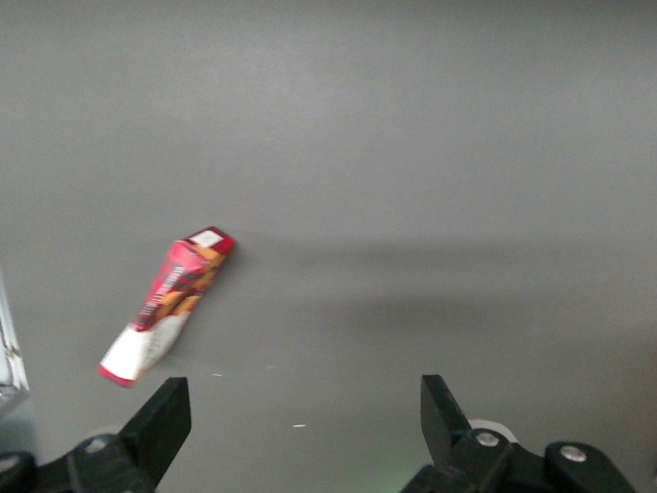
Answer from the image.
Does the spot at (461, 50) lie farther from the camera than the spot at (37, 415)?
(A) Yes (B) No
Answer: B
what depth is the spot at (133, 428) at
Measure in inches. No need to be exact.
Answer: 5 inches.
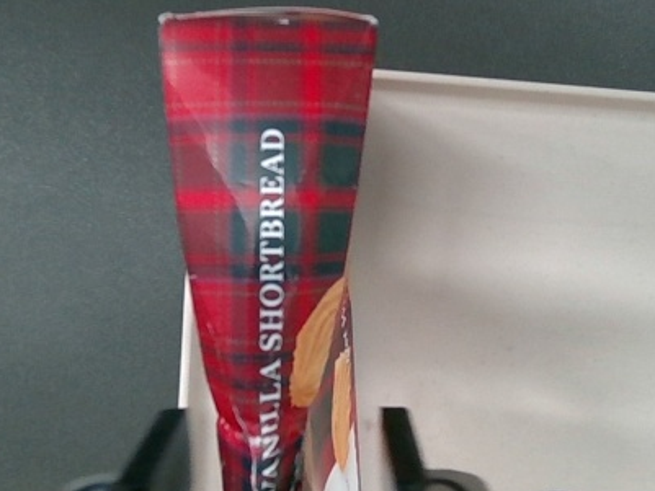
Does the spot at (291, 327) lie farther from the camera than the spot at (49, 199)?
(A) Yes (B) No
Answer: B
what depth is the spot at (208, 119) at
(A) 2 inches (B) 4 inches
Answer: B
